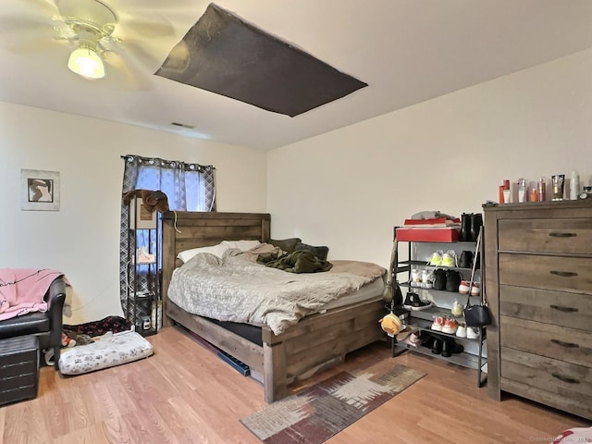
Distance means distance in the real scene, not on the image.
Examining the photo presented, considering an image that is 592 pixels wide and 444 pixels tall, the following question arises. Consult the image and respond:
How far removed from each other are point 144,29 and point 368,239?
2.67 meters

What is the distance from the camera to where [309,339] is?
2289 millimetres

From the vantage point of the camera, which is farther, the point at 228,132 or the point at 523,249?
the point at 228,132

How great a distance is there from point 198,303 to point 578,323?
2.76 m

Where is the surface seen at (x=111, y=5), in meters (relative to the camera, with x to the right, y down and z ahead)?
(-0.96, -1.13, 1.63)

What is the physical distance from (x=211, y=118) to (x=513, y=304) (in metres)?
3.18

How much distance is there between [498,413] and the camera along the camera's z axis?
6.31 feet

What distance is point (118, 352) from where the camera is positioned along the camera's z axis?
8.56 feet

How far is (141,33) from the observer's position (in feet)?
6.14

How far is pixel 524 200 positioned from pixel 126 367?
10.9 feet

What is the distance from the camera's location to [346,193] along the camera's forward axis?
3.67m

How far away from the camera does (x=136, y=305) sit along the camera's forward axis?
3436mm

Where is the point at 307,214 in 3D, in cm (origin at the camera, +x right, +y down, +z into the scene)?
(15, -11, 418)

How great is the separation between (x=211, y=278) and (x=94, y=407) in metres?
1.22

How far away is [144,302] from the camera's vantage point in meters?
3.54

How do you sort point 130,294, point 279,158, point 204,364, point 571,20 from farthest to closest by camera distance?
point 279,158 > point 130,294 > point 204,364 > point 571,20

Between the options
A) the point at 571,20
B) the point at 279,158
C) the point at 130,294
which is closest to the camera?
the point at 571,20

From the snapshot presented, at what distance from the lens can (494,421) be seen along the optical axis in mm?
1842

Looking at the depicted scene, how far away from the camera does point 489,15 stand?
1.75 m

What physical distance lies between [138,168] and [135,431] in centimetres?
282

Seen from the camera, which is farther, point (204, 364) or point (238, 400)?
point (204, 364)

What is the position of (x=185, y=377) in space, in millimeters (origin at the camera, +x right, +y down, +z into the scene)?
(-848, 1196, 2393)
